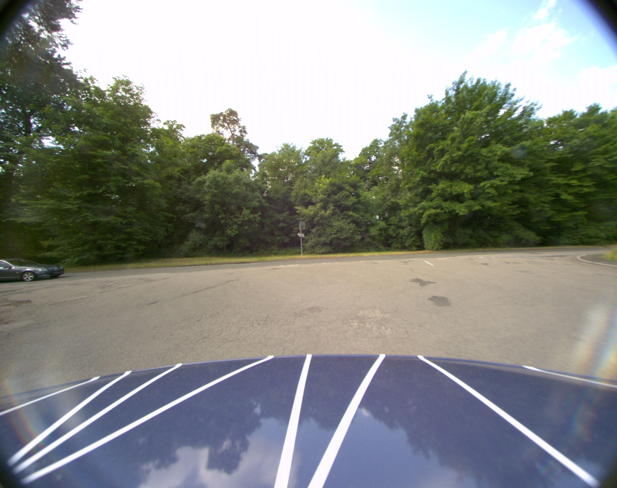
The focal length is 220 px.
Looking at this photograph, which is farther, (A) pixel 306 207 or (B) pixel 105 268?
(A) pixel 306 207

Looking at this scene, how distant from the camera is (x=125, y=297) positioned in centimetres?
824

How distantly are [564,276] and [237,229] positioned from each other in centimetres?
2628

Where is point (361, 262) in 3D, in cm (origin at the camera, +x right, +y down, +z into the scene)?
(402, 125, 1680)

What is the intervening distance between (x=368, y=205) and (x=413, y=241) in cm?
852

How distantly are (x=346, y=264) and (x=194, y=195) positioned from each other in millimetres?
22612

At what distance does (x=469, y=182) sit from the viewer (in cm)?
2399

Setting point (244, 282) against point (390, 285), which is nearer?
point (390, 285)

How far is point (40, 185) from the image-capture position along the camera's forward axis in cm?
2026

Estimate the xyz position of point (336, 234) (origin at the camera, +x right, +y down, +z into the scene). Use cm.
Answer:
(350, -151, 2805)

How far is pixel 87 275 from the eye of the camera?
1551cm

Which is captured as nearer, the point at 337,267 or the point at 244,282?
the point at 244,282

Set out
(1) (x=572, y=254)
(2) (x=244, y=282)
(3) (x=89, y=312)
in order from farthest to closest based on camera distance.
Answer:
(1) (x=572, y=254)
(2) (x=244, y=282)
(3) (x=89, y=312)

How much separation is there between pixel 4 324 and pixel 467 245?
37.8 metres

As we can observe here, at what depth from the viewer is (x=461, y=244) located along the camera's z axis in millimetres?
27692

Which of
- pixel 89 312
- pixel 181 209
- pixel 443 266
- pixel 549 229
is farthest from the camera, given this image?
pixel 549 229

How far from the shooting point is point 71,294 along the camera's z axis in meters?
9.60

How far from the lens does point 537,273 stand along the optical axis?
31.1ft

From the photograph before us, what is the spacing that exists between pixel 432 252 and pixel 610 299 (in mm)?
21191

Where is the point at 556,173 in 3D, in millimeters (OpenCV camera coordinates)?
(33175, -9772, 29109)

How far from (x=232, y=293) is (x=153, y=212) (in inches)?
874

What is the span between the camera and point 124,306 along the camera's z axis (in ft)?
22.7

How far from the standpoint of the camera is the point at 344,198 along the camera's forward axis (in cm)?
2802
